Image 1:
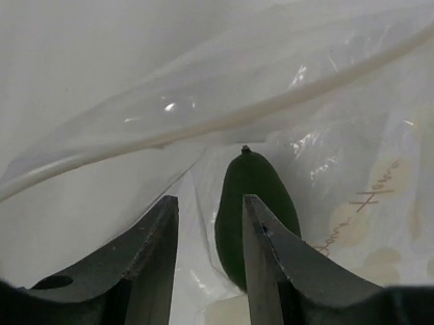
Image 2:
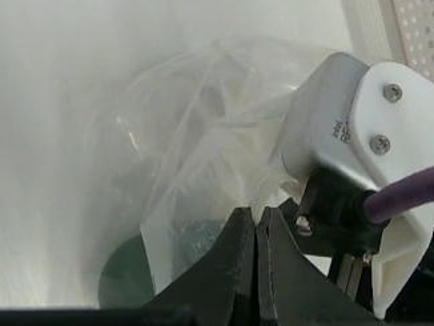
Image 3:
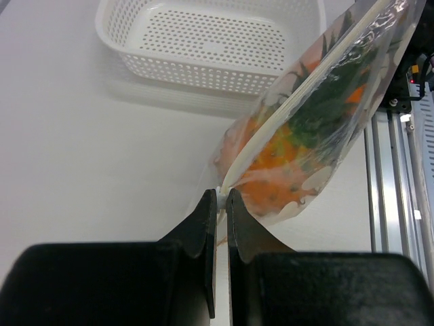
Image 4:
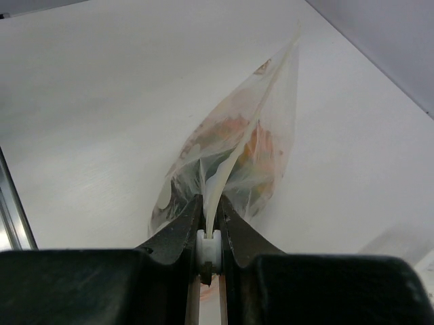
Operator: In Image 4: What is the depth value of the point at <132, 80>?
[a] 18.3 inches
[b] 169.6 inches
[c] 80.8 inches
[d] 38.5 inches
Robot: a
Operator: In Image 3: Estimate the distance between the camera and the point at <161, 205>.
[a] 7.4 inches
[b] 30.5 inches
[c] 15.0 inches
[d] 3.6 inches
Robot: c
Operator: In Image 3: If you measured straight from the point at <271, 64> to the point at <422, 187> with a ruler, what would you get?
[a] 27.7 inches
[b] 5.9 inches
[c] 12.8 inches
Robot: c
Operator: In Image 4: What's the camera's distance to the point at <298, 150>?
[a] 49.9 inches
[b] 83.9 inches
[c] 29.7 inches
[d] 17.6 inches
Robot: d
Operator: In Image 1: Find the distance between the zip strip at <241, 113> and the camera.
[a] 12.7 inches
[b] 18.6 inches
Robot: a
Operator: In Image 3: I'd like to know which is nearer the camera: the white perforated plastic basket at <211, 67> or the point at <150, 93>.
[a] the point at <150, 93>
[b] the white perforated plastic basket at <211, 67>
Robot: b
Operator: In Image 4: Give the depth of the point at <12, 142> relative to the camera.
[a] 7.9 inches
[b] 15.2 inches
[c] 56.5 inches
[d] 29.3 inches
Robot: b
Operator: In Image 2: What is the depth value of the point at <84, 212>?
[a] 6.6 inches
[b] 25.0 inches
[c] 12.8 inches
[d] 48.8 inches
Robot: c
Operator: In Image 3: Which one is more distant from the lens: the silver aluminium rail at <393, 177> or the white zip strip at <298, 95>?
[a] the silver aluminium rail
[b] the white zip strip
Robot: a
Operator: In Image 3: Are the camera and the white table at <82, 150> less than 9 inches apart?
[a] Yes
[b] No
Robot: b
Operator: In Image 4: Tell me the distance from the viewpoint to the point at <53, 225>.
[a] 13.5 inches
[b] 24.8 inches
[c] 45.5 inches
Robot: a
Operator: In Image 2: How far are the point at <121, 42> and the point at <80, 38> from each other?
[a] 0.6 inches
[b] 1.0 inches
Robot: b
